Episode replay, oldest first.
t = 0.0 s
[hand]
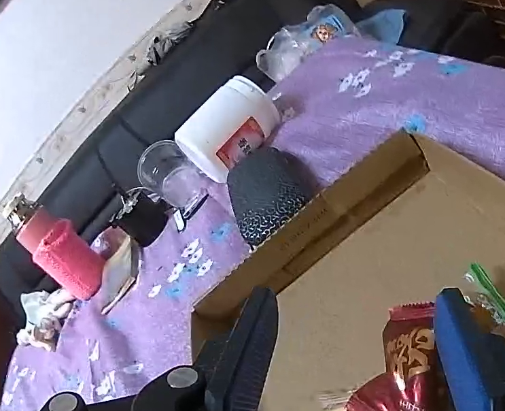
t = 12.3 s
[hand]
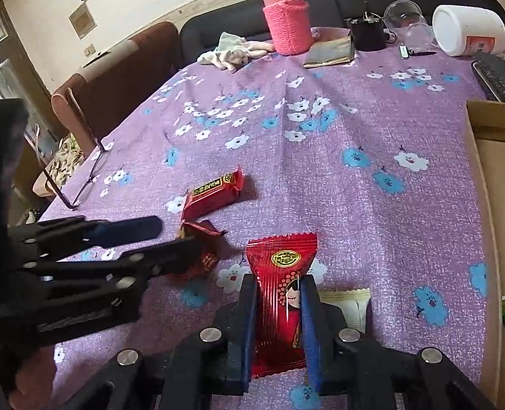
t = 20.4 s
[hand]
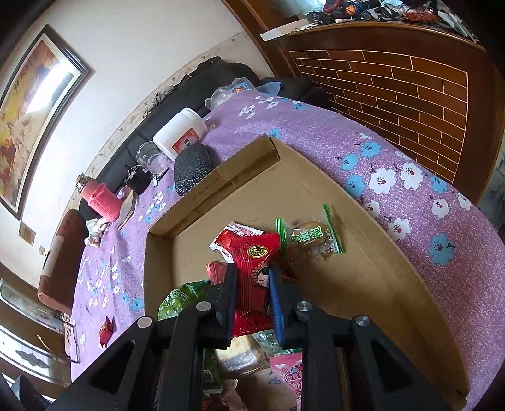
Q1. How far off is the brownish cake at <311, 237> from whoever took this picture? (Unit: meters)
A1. 0.140 m

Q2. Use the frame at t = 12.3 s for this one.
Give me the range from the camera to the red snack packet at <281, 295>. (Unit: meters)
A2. 0.107 m

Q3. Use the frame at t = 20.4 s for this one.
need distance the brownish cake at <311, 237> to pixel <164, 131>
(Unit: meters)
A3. 0.380 m

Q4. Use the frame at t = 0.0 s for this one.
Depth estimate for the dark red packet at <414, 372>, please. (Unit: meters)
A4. 0.149 m

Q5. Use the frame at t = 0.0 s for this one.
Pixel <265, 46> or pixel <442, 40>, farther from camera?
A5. pixel <265, 46>

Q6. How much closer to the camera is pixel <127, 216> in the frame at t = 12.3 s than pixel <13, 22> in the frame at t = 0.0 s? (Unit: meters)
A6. 1.128 m

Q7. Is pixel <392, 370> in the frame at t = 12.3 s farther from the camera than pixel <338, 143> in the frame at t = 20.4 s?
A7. nope

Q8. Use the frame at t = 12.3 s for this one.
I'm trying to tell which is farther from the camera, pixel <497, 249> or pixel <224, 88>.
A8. pixel <224, 88>

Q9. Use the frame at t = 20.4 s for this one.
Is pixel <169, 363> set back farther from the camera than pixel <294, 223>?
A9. nope

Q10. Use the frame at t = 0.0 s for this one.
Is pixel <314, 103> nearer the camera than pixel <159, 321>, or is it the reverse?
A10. pixel <159, 321>

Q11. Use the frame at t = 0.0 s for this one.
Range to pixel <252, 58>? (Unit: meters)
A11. 1.422 m

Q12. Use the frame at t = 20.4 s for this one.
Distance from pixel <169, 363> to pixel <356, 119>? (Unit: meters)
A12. 1.084 m

